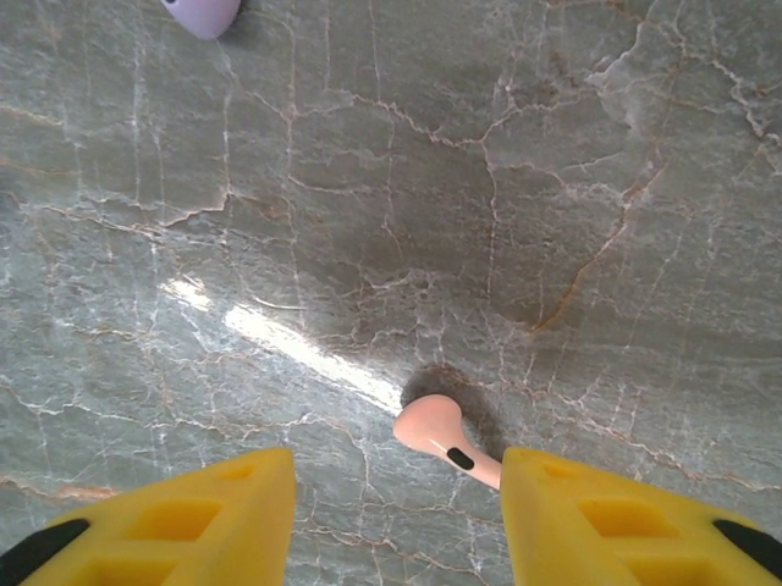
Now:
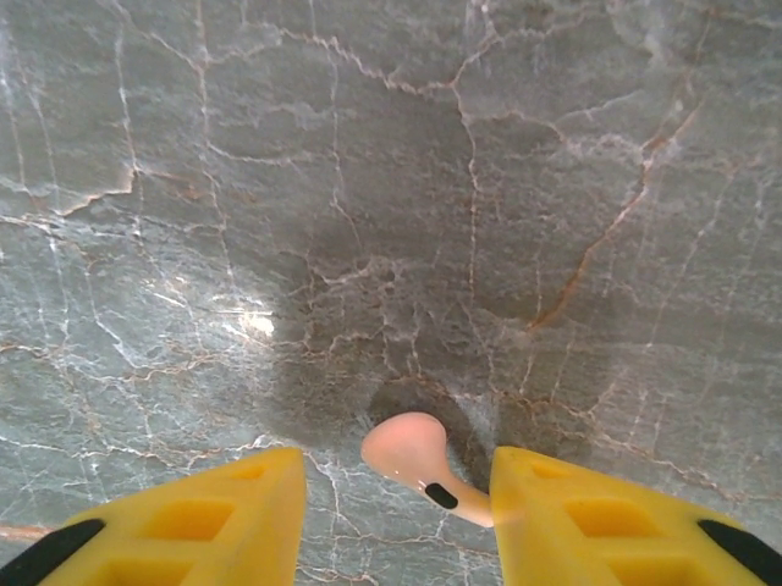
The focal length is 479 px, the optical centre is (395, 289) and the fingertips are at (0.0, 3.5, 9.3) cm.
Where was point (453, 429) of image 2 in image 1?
[468, 411]
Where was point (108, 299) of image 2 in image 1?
[193, 294]
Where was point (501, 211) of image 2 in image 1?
[514, 238]
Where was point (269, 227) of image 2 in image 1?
[331, 242]
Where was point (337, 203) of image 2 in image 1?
[387, 226]
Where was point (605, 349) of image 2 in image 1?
[592, 349]
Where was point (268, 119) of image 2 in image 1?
[338, 159]
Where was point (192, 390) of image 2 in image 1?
[254, 372]
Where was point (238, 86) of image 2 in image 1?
[317, 134]
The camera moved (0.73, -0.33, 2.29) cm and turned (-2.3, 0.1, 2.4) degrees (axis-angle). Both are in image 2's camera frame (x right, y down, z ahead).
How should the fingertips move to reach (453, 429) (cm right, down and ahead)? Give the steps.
Same point in image 1: (468, 411)
Lens distortion: small
Corrected for the turn = (468, 411) rotated by (2.3, -0.1, -2.4) degrees = (471, 388)
Shift in y = 388 − 429 = -41 px
Pixels from centre = 388 − 289 = 99 px
Depth = (focal length × move down − pixels from centre × move ahead) ÷ shift = (479 × (-0.33) − 99 × 2.29) ÷ (-41) = (-158.07 − 226.71) ÷ (-41) = -384.78 ÷ (-41) = 9.4 cm
Right of the camera = (x − centre x) × depth ÷ focal length = (453 − 395) × 9.4 ÷ 479 = 1.1 cm
Down from the camera = (y − centre y) × depth ÷ focal length = (429 − 289) × 9.4 ÷ 479 = 2.7 cm
From the fingertips = (right, down, depth) − fingertips = (1.1, 2.7, 9.4) − (0.0, 3.5, 9.3) = (1.1, -0.8, 0.1) cm
Between the fingers? yes
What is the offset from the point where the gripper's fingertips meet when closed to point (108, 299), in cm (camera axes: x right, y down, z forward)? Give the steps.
Same point in image 1: (193, 294)
Lens distortion: small
Corrected for the turn = (193, 294) rotated by (2.3, -0.1, -2.4) degrees = (192, 283)
Shift in x = 192 − 108 = 84 px
Pixels from centre = 192 − 395 = -203 px
Depth = (focal length × move right − pixels from centre × move ahead) ÷ shift = (479 × 0.73 − (-203) × 2.29) ÷ 84 = (349.67 − (-464.87)) ÷ 84 = 814.54 ÷ 84 = 9.7 cm
Right of the camera = (x − centre x) × depth ÷ focal length = (108 − 395) × 9.7 ÷ 479 = -5.8 cm
Down from the camera = (y − centre y) × depth ÷ focal length = (299 − 289) × 9.7 ÷ 479 = 0.2 cm
From the fingertips = (right, down, depth) − fingertips = (-5.8, 0.2, 9.7) − (0.0, 3.5, 9.3) = (-5.8, -3.3, 0.4) cm
Between the fingers? no
